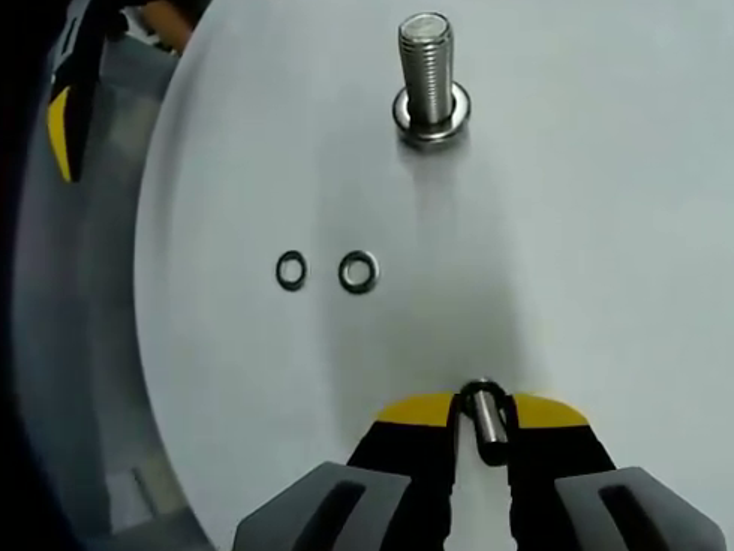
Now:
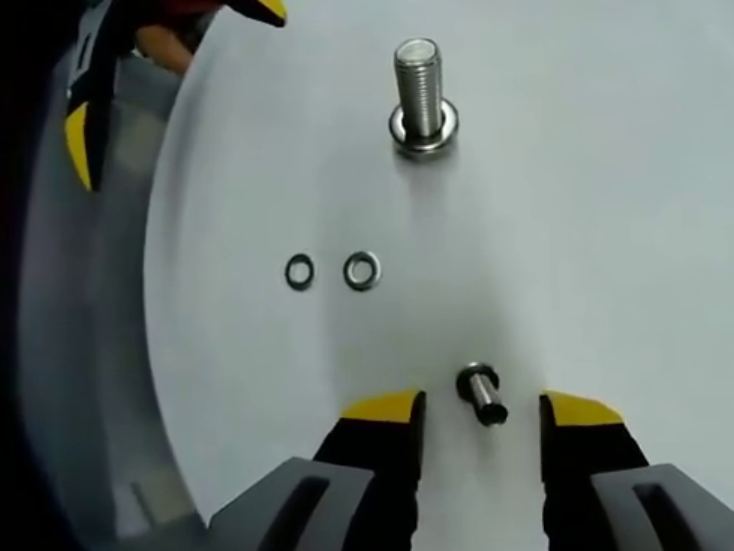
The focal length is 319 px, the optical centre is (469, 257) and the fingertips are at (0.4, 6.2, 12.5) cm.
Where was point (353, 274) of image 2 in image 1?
[349, 275]
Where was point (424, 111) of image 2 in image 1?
[432, 95]
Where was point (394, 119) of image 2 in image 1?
[398, 103]
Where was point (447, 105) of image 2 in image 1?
[458, 89]
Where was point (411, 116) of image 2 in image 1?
[417, 100]
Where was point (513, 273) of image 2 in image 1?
[526, 276]
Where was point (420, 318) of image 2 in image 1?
[423, 324]
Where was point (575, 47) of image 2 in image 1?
[595, 33]
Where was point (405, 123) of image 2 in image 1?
[410, 108]
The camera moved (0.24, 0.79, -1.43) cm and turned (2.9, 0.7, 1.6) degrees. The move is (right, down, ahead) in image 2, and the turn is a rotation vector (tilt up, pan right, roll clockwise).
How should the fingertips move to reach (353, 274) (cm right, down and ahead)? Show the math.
Same point in image 1: (349, 275)
Lens distortion: small
Corrected for the turn = (349, 275) rotated by (-2.9, -0.7, -1.6) degrees = (345, 295)
Shift in y = 295 - 274 = 21 px
Pixels from centre = 295 - 257 = 38 px
Depth = (focal length · move down - pixels from centre · move ahead) / shift = (319 · 0.79 - 38 · (-1.43)) / 21 = (252.01 - (-54.34)) / 21 = 306.35 / 21 = 14.6 cm
Right of the camera ≈ -5.6 cm
Down from the camera ≈ 0.8 cm
From the fingertips = (right, down, depth) - fingertips = (-5.6, 0.8, 14.6) - (0.4, 6.2, 12.5) = (-6.0, -5.4, 2.1) cm
Would closing now pinch that exact spot? no
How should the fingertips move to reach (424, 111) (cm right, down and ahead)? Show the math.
Same point in image 1: (432, 95)
Lens distortion: too large to triangulate
Estimated depth ≈ 13.1 cm
Right of the camera ≈ -2.0 cm
Down from the camera ≈ -6.5 cm
From the fingertips = (right, down, depth) - fingertips = (-2.0, -6.5, 13.1) - (0.4, 6.2, 12.5) = (-2.4, -12.7, 0.6) cm
Would closing now pinch that exact spot? no
